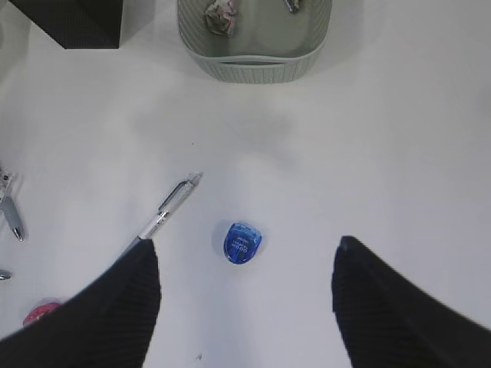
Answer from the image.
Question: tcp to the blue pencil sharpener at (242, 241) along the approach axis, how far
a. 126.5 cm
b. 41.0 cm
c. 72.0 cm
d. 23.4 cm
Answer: d. 23.4 cm

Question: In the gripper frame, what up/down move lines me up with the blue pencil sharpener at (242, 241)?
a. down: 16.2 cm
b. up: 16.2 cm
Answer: a. down: 16.2 cm

